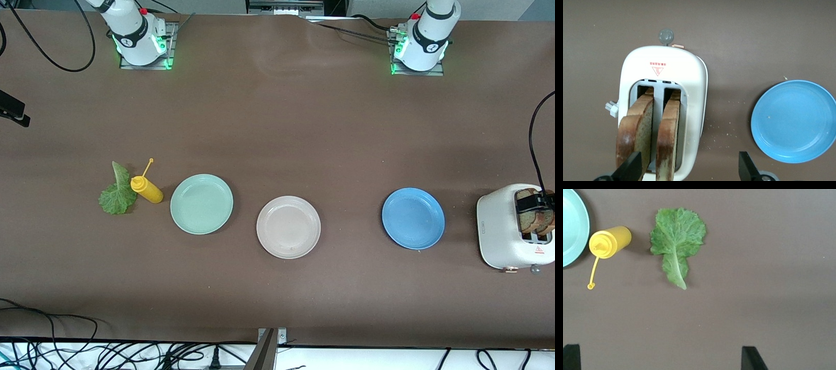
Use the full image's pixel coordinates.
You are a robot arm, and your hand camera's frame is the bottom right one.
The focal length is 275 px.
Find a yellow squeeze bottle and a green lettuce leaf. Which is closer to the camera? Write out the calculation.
Yellow squeeze bottle: pixel (610, 242), depth ≈ 45.1 cm
Green lettuce leaf: pixel (678, 242), depth ≈ 57.6 cm
Compare the depths: 45.1 < 57.6
Closer: yellow squeeze bottle
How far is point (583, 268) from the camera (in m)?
0.616
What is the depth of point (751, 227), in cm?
59.1
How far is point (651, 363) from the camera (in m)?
0.655
